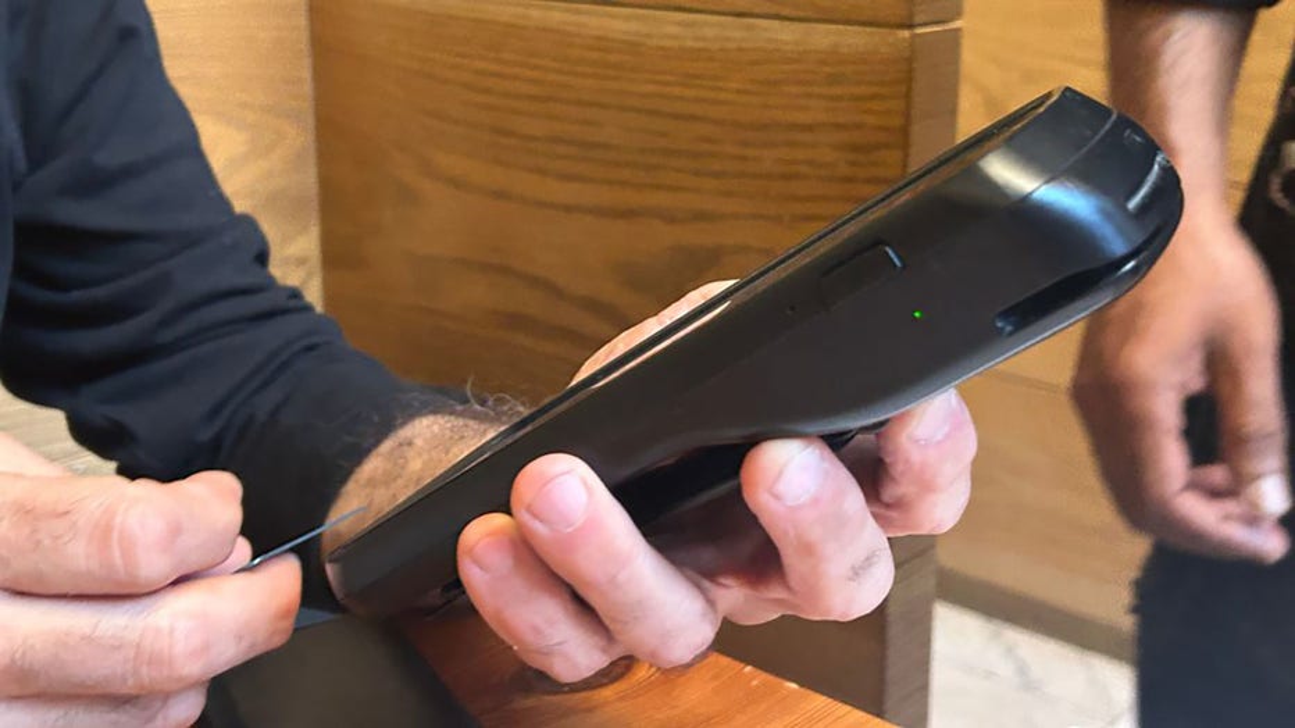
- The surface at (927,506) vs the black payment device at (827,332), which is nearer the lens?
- the black payment device at (827,332)
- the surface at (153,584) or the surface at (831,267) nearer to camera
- the surface at (831,267)
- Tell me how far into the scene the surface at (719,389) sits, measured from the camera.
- 39.2 cm
